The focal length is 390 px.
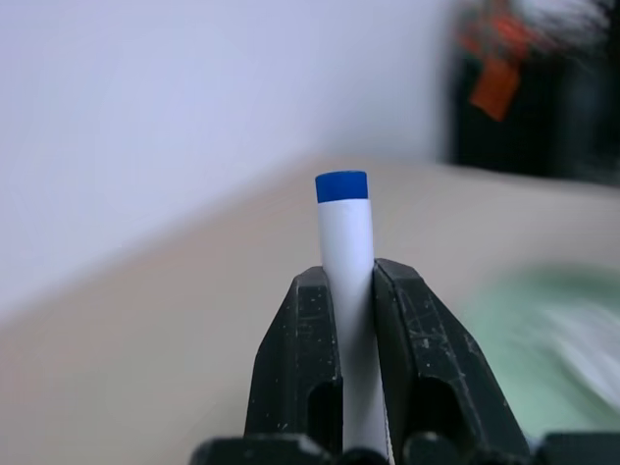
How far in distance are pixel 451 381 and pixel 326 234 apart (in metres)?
0.044

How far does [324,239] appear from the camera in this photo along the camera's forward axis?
0.311ft

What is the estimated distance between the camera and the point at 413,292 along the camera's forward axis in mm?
77

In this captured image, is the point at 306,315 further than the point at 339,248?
No

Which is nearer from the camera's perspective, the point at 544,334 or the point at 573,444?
the point at 573,444

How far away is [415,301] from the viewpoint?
7.4 cm

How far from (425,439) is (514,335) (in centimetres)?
31.1

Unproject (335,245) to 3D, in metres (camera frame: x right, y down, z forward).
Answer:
(0.006, 0.003, 0.093)

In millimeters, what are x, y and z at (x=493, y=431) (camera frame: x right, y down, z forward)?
(28, 30, 58)

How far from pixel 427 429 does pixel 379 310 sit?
0.028 m

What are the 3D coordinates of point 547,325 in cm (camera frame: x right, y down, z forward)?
(20.1, 7.9, 32.3)

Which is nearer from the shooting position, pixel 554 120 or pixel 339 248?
pixel 339 248

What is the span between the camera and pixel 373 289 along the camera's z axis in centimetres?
9.3

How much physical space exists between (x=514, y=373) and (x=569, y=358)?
0.045m

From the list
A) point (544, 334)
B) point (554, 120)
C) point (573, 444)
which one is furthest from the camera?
point (554, 120)

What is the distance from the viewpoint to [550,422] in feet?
0.834

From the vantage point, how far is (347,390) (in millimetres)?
91

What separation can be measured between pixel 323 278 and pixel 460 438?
4.1cm

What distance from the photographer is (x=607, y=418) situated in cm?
24.9

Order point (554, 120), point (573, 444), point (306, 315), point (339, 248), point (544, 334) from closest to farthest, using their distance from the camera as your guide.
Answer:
1. point (573, 444)
2. point (306, 315)
3. point (339, 248)
4. point (544, 334)
5. point (554, 120)

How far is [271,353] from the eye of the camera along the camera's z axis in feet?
0.220

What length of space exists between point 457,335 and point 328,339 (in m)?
0.023

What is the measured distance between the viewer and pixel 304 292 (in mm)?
79
